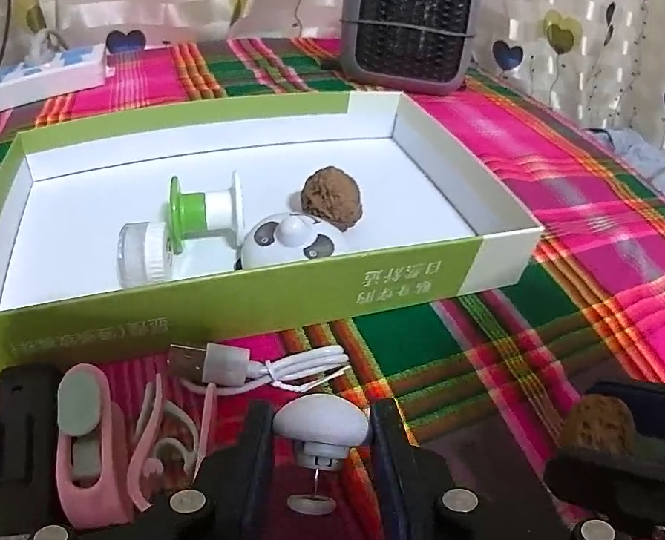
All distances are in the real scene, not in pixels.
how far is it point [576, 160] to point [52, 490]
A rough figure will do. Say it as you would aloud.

four hundred three millimetres

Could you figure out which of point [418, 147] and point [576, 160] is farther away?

point [576, 160]

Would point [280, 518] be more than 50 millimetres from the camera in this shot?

yes

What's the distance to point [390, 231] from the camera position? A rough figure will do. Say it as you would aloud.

two hundred twenty-seven millimetres

